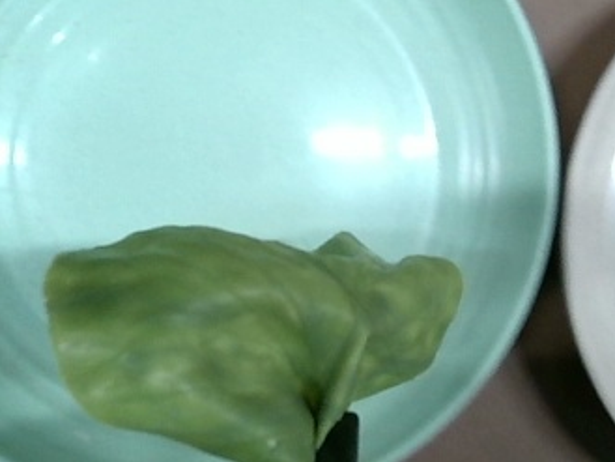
(1) Determine whether the point at x=66, y=173 or the point at x=539, y=425 is closer to the camera.
[a] the point at x=66, y=173
[b] the point at x=539, y=425
Solution: [a]
(2) What's the straight distance from the point at x=539, y=425 over to the point at x=539, y=223?
[a] 0.080 metres
[b] 0.128 metres
Solution: [a]
(3) Distance of the point at x=199, y=27 relative to the point at x=51, y=189?
[a] 0.065 metres
[b] 0.031 metres
Solution: [a]
(4) Is the point at x=195, y=403 or is the point at x=51, y=189 the farther one from the camera?
[a] the point at x=195, y=403
[b] the point at x=51, y=189
Solution: [b]
(5) What's the distance from my viewpoint to the point at x=199, y=27?
[a] 0.425 metres
[b] 0.116 metres
[c] 0.222 metres
[d] 0.061 metres
Solution: [c]
